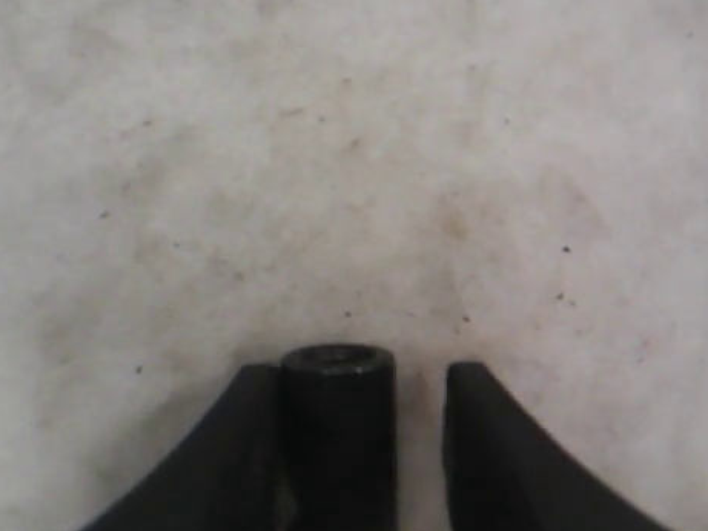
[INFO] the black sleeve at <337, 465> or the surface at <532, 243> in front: The black sleeve at <337, 465>.
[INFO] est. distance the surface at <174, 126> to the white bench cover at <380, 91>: 3.4 cm.
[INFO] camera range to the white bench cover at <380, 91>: 12.4 cm.
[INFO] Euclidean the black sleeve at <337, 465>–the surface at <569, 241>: 5.7 cm.
